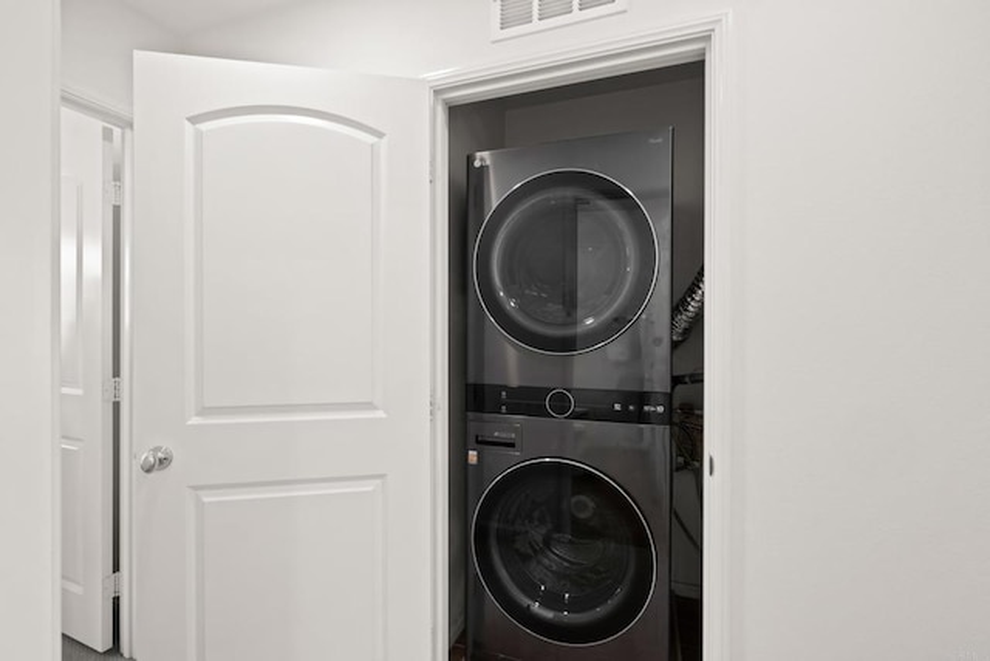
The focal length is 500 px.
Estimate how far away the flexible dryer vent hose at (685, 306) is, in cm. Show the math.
Opposite edges: (702, 265), (674, 347)
Actual span: about 35.3 cm
Span in pixels = sqrt((702 - 674)^2 + (347 - 265)^2) = 87 px
Distance = focal length * actual span / span in pixels = 500 * 35.3 / 87 = 202.9 cm
